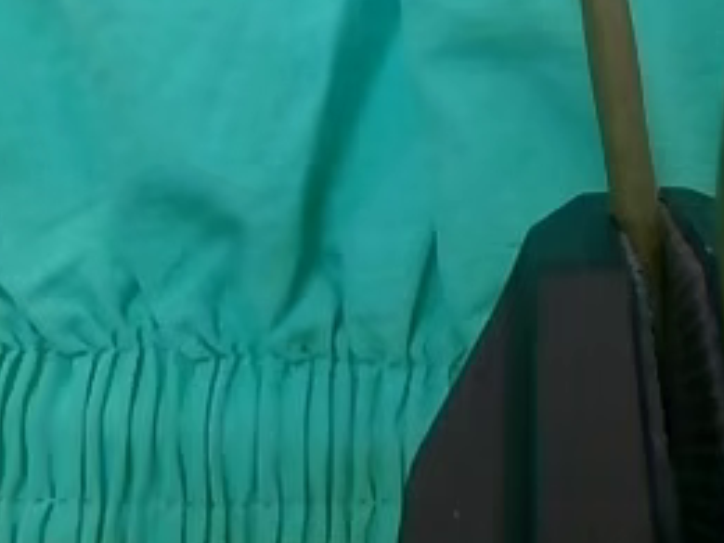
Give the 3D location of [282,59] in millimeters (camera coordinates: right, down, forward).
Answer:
(-8, -22, 117)

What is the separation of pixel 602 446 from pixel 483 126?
0.171 ft

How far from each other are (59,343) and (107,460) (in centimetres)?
1.5

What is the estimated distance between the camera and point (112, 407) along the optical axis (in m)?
0.119

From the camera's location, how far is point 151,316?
119 mm

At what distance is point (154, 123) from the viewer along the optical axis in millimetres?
117

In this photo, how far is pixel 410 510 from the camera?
0.213 feet

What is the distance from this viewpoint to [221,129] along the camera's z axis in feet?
0.383

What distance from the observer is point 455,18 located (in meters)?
0.109

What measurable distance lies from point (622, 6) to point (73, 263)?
0.062 metres

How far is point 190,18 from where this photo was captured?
4.66 inches

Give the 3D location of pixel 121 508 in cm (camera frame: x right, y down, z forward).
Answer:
(-2.4, 2.4, 12.1)

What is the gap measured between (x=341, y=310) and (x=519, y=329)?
0.048 m

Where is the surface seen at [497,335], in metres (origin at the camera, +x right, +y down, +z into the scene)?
(0.009, 0.004, 0.074)

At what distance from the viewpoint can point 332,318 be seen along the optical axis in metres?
0.119

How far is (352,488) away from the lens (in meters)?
0.116

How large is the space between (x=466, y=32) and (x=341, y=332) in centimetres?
3.5

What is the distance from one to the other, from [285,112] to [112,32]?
21mm
